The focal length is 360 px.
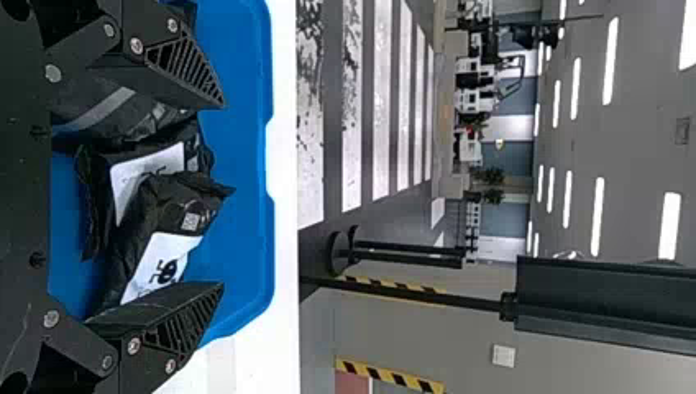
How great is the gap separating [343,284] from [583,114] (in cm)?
680.4

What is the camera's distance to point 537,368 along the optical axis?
7.049 ft

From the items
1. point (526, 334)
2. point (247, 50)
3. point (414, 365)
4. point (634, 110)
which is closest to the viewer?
point (247, 50)

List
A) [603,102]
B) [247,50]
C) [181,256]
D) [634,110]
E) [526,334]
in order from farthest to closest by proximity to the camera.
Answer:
1. [603,102]
2. [634,110]
3. [526,334]
4. [247,50]
5. [181,256]

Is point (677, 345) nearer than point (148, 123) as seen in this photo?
No

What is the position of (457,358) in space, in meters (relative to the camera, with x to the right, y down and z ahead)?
(0.715, 1.074, 2.325)

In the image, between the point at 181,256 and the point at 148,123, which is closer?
the point at 148,123

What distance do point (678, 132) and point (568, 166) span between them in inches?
168.15

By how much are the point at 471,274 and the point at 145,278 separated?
268.8cm

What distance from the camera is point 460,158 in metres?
8.982

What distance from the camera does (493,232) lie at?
12190mm

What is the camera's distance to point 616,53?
5091 mm

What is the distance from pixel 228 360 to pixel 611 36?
6816mm

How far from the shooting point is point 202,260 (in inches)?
15.01

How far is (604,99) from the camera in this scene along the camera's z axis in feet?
17.775

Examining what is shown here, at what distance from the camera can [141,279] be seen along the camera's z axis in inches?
10.83

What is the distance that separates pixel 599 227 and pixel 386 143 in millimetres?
3842

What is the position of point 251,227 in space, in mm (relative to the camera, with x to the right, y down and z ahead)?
(-101, 33, 372)

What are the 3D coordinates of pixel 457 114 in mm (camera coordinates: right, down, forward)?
(2913, -2192, 9511)

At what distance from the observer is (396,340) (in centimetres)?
247.2

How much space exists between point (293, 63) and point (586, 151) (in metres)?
7.122

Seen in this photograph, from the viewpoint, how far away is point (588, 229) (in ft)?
19.030

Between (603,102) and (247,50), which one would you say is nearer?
(247,50)
